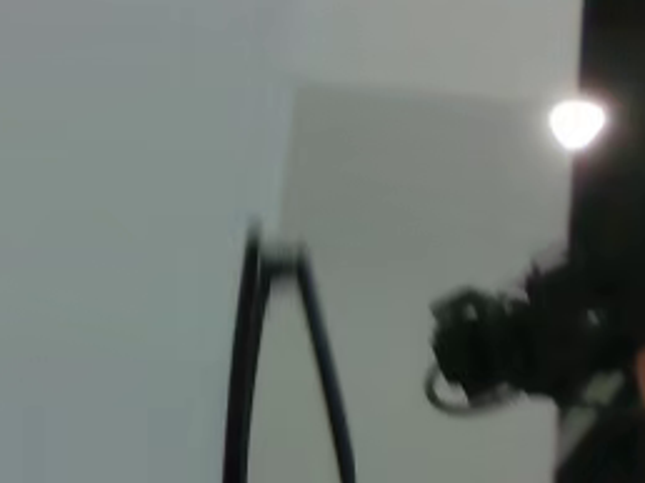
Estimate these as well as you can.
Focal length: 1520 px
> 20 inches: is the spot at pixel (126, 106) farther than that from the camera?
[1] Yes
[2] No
1
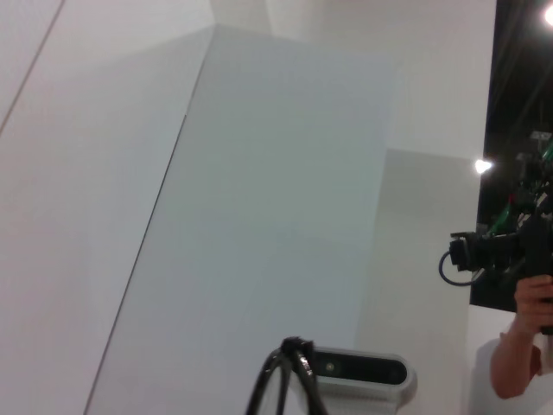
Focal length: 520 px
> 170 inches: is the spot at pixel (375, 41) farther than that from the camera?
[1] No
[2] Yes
1
